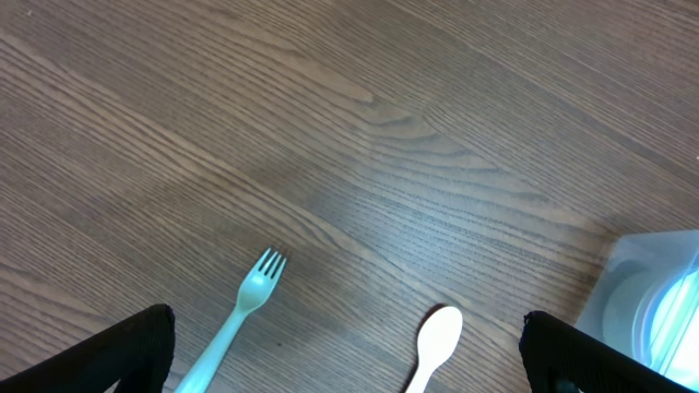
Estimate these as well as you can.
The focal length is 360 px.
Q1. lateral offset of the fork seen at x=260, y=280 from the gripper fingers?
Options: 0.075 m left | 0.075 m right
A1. 0.075 m left

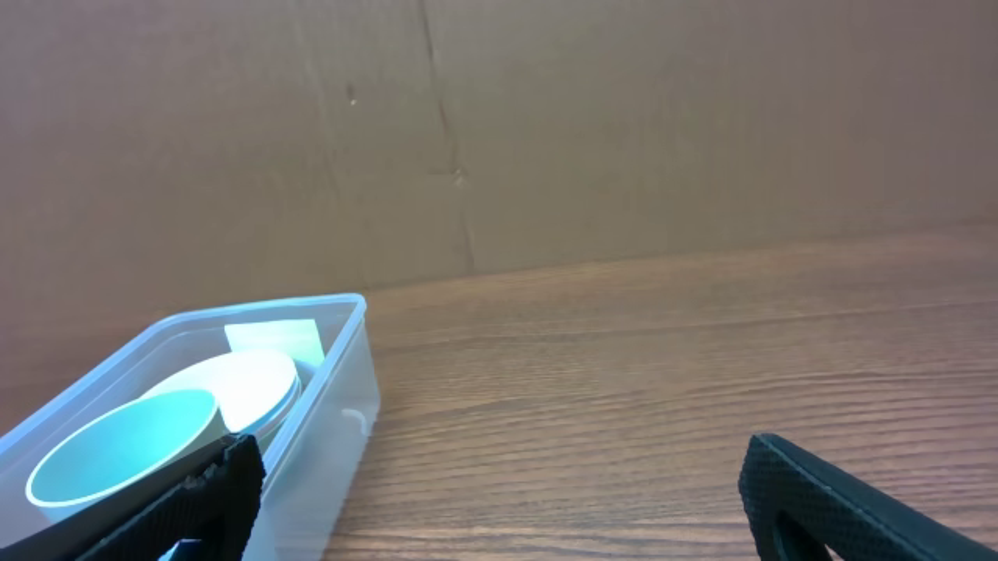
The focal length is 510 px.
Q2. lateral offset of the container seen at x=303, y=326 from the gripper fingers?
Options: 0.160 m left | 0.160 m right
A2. 0.160 m left

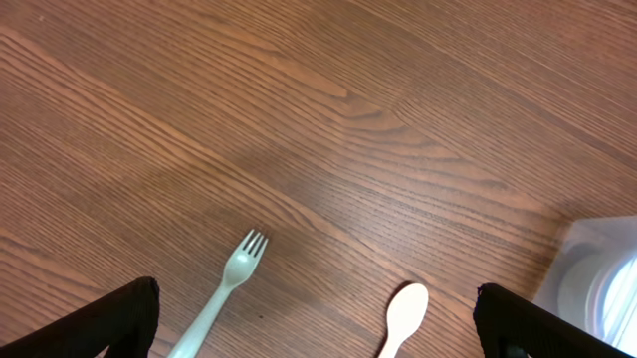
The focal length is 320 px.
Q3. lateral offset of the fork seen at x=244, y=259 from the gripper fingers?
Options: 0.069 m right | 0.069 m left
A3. 0.069 m left

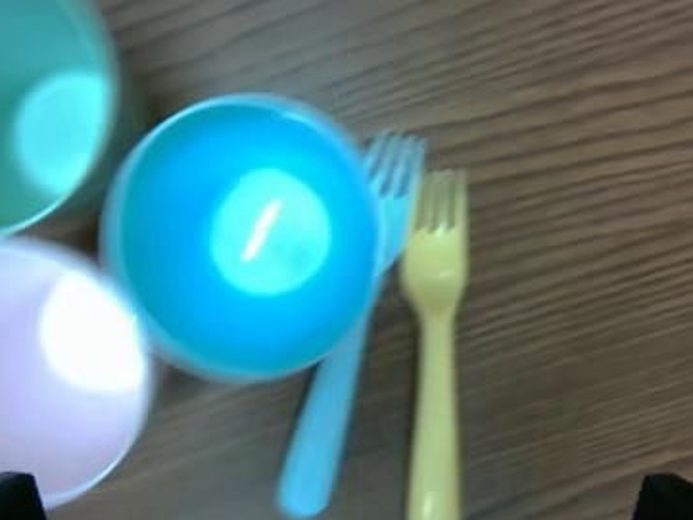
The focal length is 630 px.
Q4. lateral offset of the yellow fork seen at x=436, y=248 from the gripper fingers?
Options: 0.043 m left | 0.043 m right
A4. 0.043 m right

